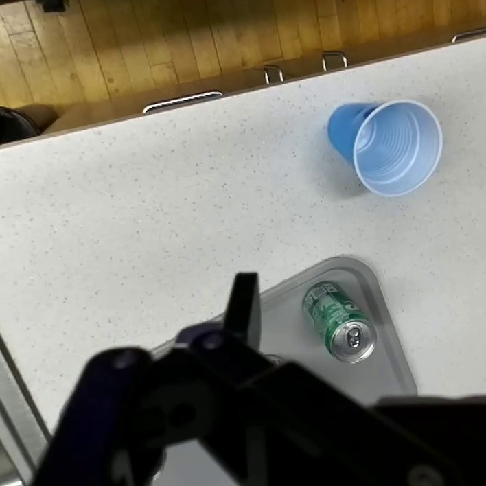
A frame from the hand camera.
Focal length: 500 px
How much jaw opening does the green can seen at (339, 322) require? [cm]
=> About 5.4 centimeters across.
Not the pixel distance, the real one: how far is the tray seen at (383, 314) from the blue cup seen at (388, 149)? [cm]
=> About 23.0 centimeters, straight-line.
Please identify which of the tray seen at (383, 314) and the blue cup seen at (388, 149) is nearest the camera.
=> The blue cup is nearer.
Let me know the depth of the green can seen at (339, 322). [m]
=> That's 0.533 meters.
